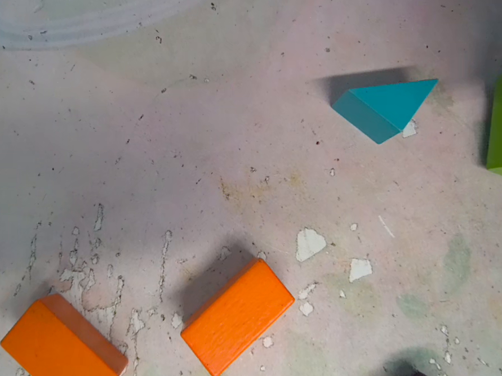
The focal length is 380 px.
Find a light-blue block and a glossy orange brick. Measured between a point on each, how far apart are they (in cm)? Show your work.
Light-blue block: at (377, 108), depth ≈ 22.1 cm
Glossy orange brick: at (253, 300), depth ≈ 20.6 cm
Gap across the image ≈ 12.5 cm
Depth gap = 22.1 - 20.6 = 1.5 cm
Straight-line distance = √(gap across the image² + depth gap²) = √(12.5² + 1.5²) = 12.6 cm
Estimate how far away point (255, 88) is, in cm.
25.0
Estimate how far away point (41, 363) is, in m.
0.20
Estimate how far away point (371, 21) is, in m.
0.26
